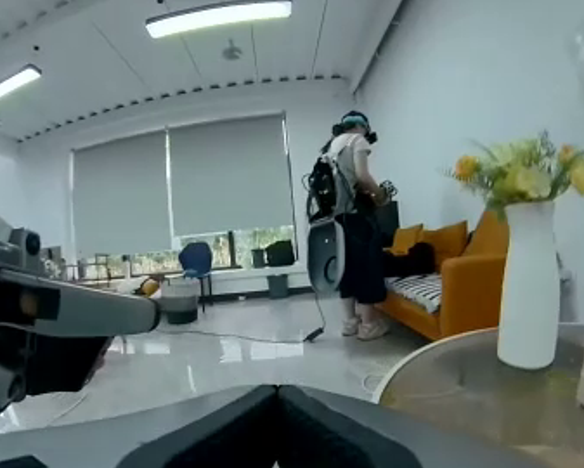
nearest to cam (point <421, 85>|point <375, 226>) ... point <375, 226>
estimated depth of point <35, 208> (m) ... 3.36
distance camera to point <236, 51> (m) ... 2.24
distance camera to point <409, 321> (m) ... 1.31
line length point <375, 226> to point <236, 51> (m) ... 2.09
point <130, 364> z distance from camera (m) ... 1.39
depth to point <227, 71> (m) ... 3.12
